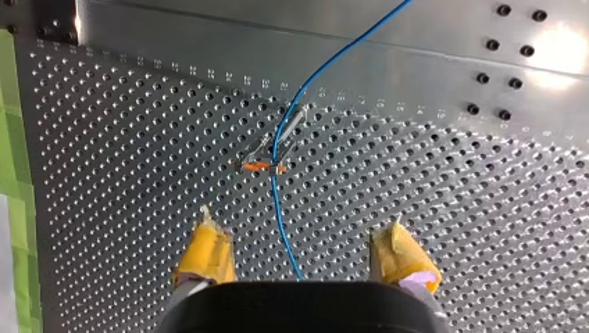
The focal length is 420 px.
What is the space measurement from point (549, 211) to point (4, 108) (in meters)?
0.628

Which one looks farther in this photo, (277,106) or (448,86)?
(277,106)

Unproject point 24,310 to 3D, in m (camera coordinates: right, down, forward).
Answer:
(-0.417, 0.202, 0.641)

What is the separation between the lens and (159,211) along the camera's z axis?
1.714ft

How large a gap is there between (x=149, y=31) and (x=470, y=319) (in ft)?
1.593

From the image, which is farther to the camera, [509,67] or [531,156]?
[531,156]

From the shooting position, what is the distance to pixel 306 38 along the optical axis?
1.348ft

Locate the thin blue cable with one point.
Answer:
(334, 60)

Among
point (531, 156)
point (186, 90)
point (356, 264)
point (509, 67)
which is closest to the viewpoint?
point (509, 67)

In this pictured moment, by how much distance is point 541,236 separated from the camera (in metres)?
0.443

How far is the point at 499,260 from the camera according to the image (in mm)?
463

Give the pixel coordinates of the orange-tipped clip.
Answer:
[267, 164]

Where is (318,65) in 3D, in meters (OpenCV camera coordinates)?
(0.023, -0.112, 0.419)

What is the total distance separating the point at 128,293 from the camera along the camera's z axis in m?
0.587

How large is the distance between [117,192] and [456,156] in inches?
15.75

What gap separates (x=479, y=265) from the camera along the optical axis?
46.9 centimetres

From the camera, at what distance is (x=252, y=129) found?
46.0 centimetres

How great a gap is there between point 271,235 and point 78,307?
33.2 centimetres

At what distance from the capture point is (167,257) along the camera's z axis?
1.800ft
